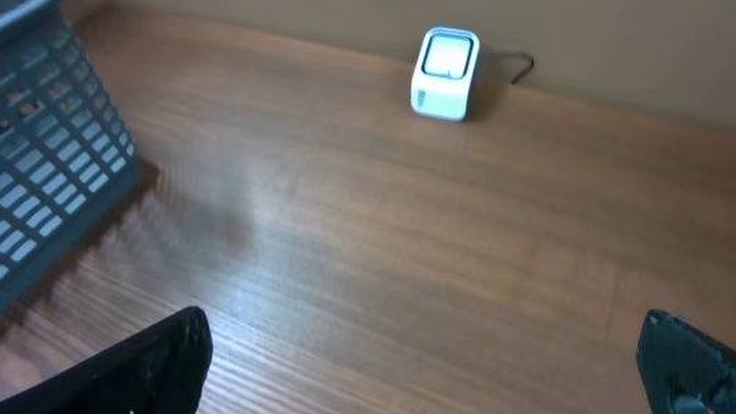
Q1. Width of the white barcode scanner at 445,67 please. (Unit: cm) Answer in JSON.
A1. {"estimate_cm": 8.9}

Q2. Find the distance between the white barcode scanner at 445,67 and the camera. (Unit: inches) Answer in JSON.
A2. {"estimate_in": 26.8}

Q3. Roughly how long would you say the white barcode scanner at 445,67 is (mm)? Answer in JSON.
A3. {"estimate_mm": 141}

